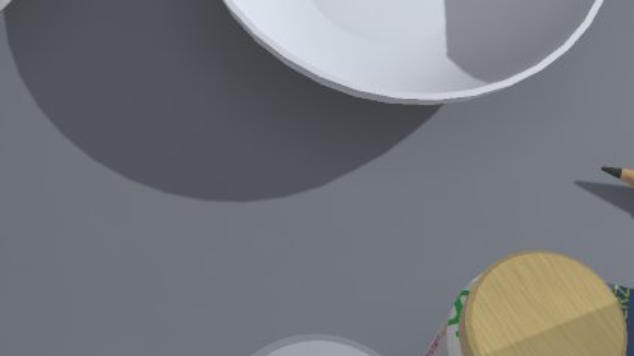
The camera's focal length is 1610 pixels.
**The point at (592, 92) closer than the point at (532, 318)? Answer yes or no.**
No.

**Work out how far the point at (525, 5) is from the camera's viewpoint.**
About 29.6 inches from the camera.

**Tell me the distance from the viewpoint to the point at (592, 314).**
It's 22.9 inches away.

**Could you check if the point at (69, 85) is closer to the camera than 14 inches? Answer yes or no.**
No.

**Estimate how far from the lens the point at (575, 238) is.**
It's 28.3 inches away.

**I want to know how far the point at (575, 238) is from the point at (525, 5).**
4.5 inches or so.

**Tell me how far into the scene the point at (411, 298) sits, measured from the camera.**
About 27.4 inches.

